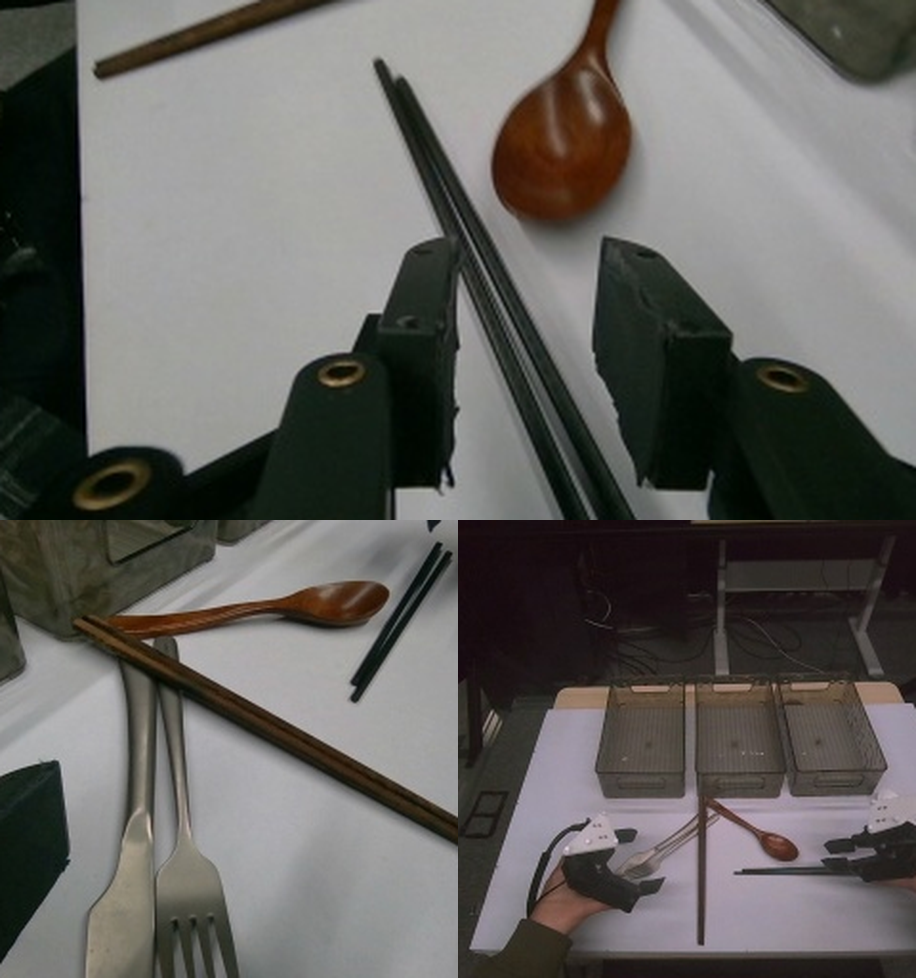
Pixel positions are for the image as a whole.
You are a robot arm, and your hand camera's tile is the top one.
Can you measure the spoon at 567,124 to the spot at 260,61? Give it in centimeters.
Approximately 13.2 centimeters
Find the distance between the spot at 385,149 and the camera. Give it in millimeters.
Approximately 196 millimeters
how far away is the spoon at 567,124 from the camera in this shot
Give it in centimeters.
Approximately 17.6 centimeters
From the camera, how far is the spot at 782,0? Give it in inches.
Approximately 7.8 inches
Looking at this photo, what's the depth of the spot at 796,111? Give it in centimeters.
Approximately 18.2 centimeters
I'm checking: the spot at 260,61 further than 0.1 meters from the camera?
Yes
